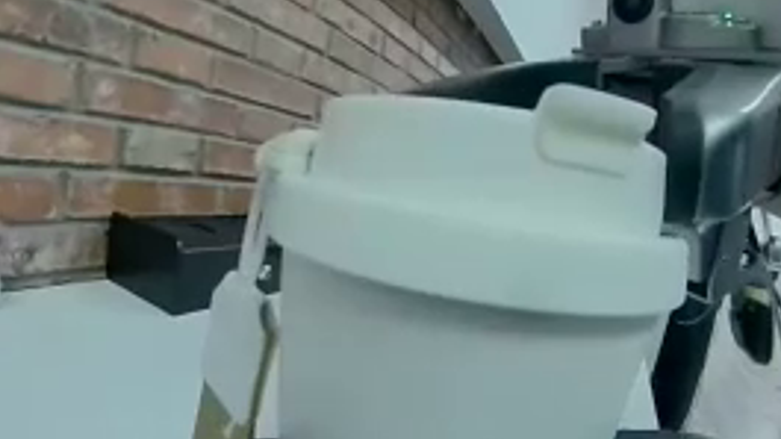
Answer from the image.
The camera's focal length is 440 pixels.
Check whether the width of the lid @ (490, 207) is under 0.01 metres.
no
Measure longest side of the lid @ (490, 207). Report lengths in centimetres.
5.7 centimetres
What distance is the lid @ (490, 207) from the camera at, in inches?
2.1 inches
